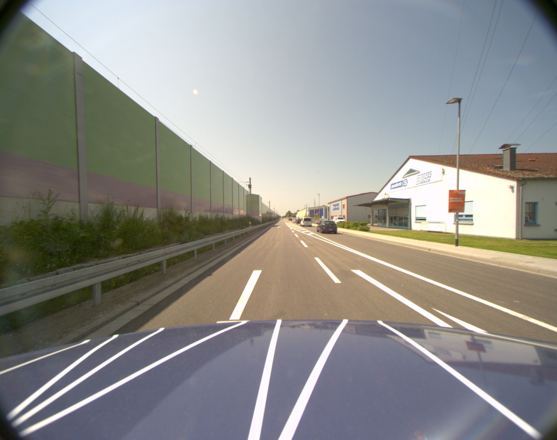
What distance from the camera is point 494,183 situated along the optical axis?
1402cm

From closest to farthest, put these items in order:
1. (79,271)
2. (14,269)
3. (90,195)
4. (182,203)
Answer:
(14,269) → (79,271) → (90,195) → (182,203)

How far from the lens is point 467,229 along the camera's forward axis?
1613cm

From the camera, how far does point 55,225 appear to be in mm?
5448

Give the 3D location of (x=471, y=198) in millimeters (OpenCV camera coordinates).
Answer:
(15418, -1915, 15684)

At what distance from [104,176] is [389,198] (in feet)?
83.2

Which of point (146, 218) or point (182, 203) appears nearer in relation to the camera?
point (146, 218)

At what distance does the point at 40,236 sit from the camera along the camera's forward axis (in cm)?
486

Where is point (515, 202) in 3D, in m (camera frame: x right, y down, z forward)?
(15.44, -1.32, 12.80)

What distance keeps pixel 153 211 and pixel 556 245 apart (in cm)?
2177

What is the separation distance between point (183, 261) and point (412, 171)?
28.5m

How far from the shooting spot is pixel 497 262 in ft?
23.7

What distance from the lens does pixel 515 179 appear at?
41.5ft

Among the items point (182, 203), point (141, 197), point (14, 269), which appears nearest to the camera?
point (14, 269)

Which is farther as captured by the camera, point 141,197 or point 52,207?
point 141,197

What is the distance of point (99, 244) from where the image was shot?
568 cm

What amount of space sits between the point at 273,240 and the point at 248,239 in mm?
2354

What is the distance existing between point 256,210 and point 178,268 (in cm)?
3483

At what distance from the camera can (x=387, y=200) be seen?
25.2m

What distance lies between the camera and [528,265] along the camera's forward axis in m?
6.76

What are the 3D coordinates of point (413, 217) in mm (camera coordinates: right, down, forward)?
(15553, -496, 22653)

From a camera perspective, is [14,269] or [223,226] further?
[223,226]

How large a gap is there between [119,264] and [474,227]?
2245 cm
